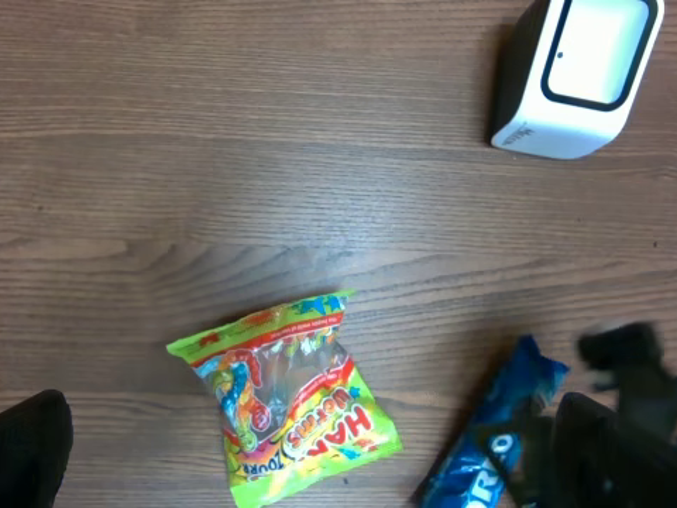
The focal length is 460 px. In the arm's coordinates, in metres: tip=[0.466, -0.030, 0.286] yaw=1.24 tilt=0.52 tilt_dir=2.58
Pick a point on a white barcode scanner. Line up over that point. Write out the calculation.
White barcode scanner: at (577, 50)
Going straight down, the gripper lands at: (261, 316)
Error right in the picture ~ 0.232 m
Error up in the picture ~ 0.202 m
Picture right, in the arm's axes = (cos(yaw), sin(yaw)) = (cos(1.24), sin(1.24)) = (0.325, 0.946)
Picture up, in the arm's axes = (-sin(yaw), cos(yaw)) = (-0.946, 0.325)
Move = error right * picture right + error up * picture up = 0.232 * (0.325, 0.946) + 0.202 * (-0.946, 0.325) = (-0.116, 0.285) m
New position = tip + move = (0.466, -0.030) + (-0.116, 0.285) = (0.350, 0.255) m
Length of the move = sqrt((-0.116)**2 + 0.285**2) = 0.308 m
Lined up before moving (within 0.02 m)? 0.308 >= 0.02, so no
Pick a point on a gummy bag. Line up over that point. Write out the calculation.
Gummy bag: at (308, 428)
Going straight down, the gripper lands at: (261, 316)
Error right in the picture ~ 0.037 m
Error up in the picture ~ -0.084 m
Picture right, in the arm's axes = (cos(yaw), sin(yaw)) = (cos(1.24), sin(1.24)) = (0.325, 0.946)
Picture up, in the arm's axes = (-sin(yaw), cos(yaw)) = (-0.946, 0.325)
Move = error right * picture right + error up * picture up = 0.037 * (0.325, 0.946) + (-0.084) * (-0.946, 0.325) = (0.091, 0.008) m
New position = tip + move = (0.466, -0.030) + (0.091, 0.008) = (0.557, -0.022) m
Length of the move = sqrt(0.091**2 + 0.008**2) = 0.091 m
Lined up before moving (within 0.02 m)? 0.091 >= 0.02, so no
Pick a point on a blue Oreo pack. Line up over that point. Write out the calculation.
Blue Oreo pack: at (464, 486)
Going straight down, the gripper lands at: (261, 316)
Error right in the picture ~ 0.168 m
Error up in the picture ~ -0.139 m
Picture right, in the arm's axes = (cos(yaw), sin(yaw)) = (cos(1.24), sin(1.24)) = (0.325, 0.946)
Picture up, in the arm's axes = (-sin(yaw), cos(yaw)) = (-0.946, 0.325)
Move = error right * picture right + error up * picture up = 0.168 * (0.325, 0.946) + (-0.139) * (-0.946, 0.325) = (0.186, 0.114) m
New position = tip + move = (0.466, -0.030) + (0.186, 0.114) = (0.652, 0.084) m
Length of the move = sqrt(0.186**2 + 0.114**2) = 0.218 m
Lined up before moving (within 0.02 m)? 0.218 >= 0.02, so no
